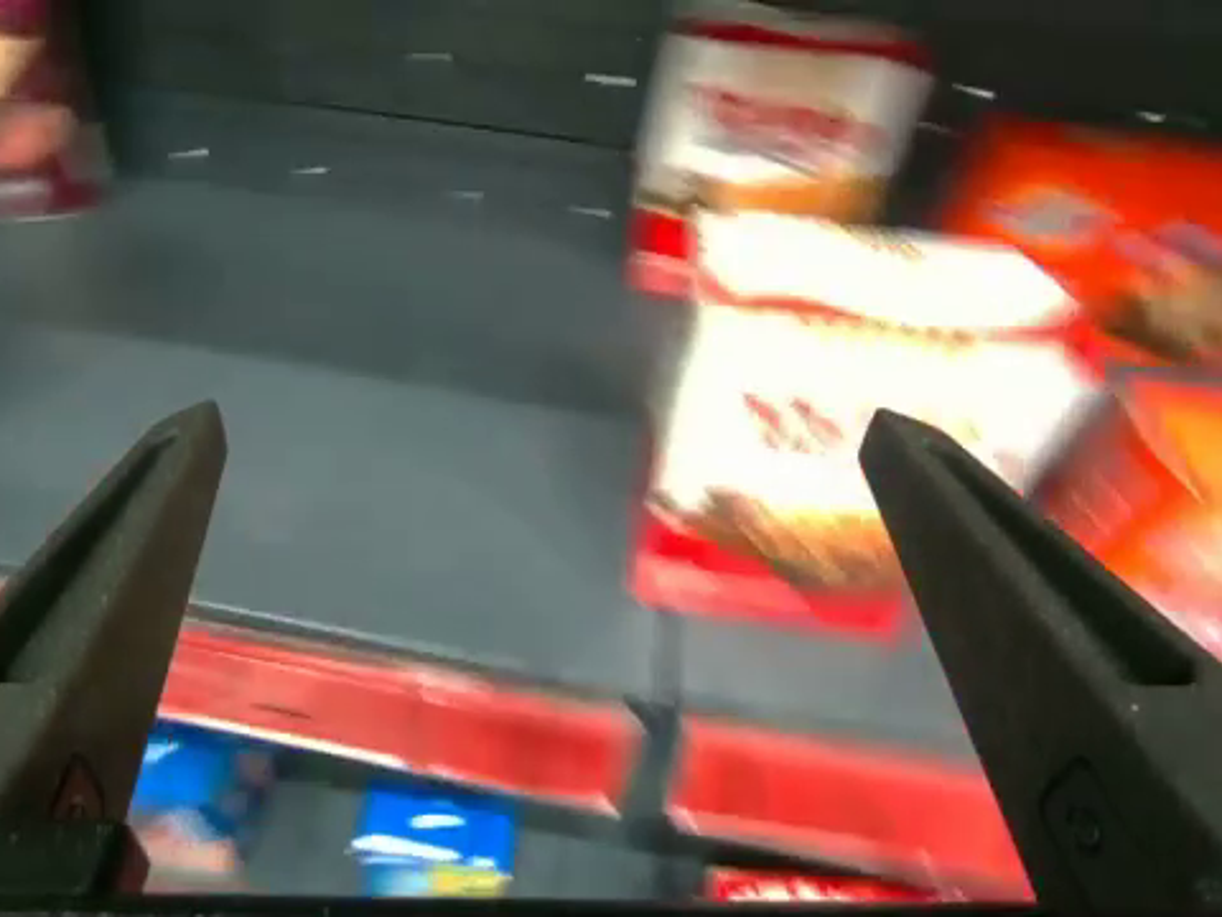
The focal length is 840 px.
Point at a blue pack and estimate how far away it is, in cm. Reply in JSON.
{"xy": [434, 844], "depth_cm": 51.1}
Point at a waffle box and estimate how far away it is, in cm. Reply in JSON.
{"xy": [803, 345], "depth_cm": 23.2}
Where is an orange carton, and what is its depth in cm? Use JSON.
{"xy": [1174, 485], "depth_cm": 24.4}
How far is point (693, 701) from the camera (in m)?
0.286
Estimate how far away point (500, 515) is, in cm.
33.6
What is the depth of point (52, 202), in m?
0.457
